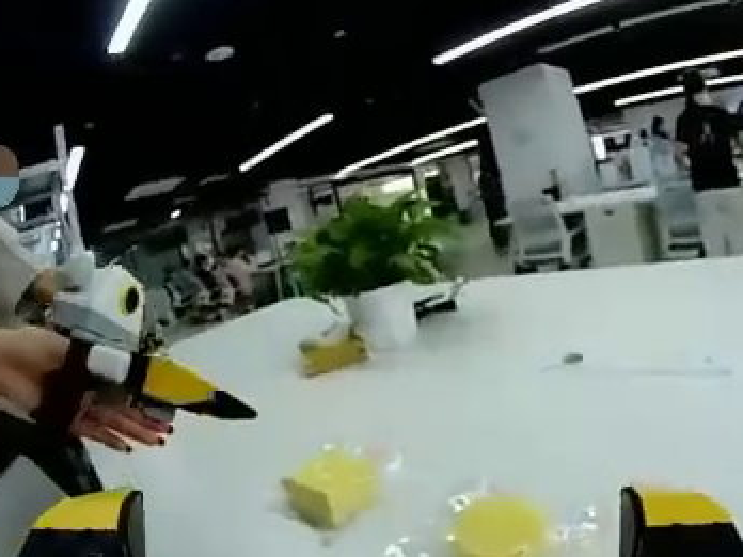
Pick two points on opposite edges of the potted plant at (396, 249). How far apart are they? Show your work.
Real span ≈ 26.4 cm
Endpoints: (344, 302), (432, 214)
Apparent span = √((432 - 344)² + (302 - 214)²) = 124 px
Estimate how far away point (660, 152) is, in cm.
463.6
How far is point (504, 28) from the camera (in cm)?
366.7
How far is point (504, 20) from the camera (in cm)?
361.0
